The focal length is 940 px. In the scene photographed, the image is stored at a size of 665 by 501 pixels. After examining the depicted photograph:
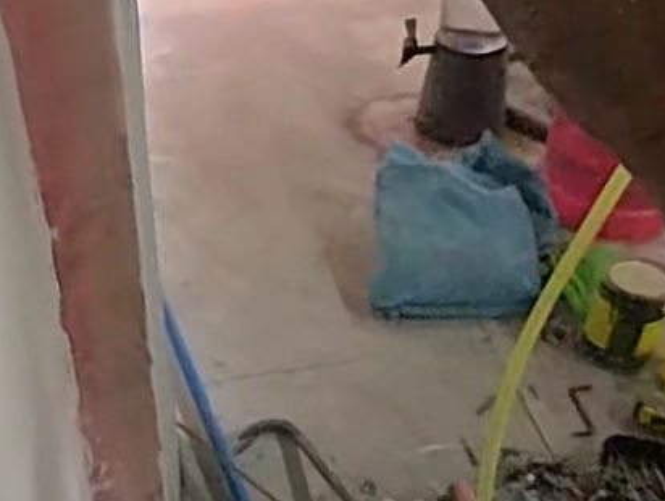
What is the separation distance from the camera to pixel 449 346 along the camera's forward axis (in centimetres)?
132.5

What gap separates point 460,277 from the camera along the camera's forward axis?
4.424ft

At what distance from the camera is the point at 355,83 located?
1844 mm

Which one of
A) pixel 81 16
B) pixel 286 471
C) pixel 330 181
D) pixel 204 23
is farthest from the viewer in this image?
pixel 204 23

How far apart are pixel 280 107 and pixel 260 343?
609 mm

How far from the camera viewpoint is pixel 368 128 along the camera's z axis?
1.804 m

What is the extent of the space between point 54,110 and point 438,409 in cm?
89.7

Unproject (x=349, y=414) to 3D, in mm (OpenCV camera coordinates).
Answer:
(23, 224, 1270)

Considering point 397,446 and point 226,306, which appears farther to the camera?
point 226,306

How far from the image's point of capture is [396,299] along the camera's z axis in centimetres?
138.2

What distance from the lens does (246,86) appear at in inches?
74.33

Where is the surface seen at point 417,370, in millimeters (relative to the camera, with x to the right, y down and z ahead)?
(117, 167, 1305)

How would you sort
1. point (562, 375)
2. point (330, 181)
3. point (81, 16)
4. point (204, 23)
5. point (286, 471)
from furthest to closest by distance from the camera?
point (204, 23), point (330, 181), point (562, 375), point (286, 471), point (81, 16)

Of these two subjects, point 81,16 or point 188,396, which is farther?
point 188,396

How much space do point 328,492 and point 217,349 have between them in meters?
0.344

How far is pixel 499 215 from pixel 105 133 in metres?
0.987

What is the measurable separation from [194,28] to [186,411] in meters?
1.291

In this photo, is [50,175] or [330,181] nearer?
[50,175]

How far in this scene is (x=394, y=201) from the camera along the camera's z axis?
1.449 m

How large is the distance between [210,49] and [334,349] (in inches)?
35.04

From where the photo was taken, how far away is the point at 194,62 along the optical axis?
1984 millimetres

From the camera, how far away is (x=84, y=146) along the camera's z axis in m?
0.425

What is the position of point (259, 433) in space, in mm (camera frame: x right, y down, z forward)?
(-91, 228, 1149)
